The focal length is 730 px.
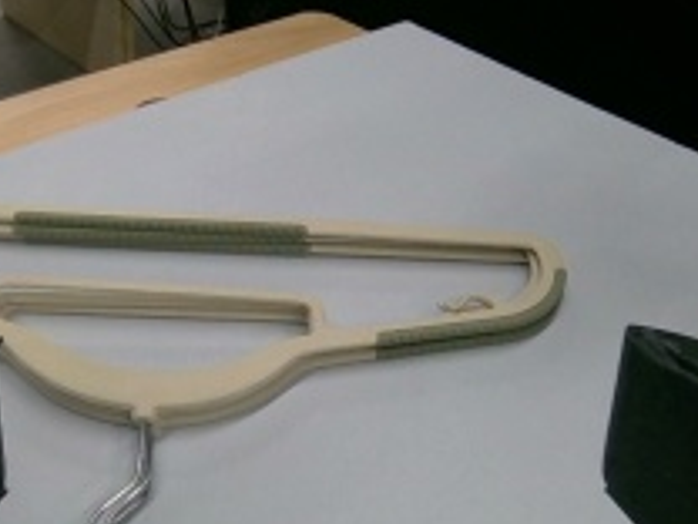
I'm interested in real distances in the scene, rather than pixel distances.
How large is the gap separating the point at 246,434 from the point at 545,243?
209mm

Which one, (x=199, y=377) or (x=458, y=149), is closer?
(x=199, y=377)

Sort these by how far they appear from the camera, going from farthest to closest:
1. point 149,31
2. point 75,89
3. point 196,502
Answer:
point 149,31, point 75,89, point 196,502

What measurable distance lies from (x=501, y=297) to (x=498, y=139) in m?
0.167

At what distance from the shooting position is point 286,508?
26.7cm

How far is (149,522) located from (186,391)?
59 mm

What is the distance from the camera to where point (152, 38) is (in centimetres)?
179.2

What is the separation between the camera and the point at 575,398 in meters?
0.343

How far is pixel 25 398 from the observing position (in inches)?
11.13

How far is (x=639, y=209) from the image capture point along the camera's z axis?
48.1cm

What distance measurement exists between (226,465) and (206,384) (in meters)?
0.038

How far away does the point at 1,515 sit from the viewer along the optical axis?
0.241m

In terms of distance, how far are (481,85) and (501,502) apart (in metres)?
0.374

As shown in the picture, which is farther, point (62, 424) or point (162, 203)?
point (162, 203)

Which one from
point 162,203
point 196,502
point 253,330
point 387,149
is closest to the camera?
point 196,502

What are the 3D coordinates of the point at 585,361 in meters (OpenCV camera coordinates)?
(0.109, 0.048, 0.363)

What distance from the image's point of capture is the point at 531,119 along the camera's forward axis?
55.4cm

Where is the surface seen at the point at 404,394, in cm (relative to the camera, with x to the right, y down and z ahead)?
(2.3, 5.9, 32.5)

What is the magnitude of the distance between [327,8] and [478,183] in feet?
3.826

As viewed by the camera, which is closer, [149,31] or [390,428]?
[390,428]

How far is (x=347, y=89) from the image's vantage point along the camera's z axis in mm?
549

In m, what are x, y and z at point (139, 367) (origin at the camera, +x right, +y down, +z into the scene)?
(-0.092, 0.046, 0.307)

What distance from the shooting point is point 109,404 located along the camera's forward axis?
28.2 centimetres
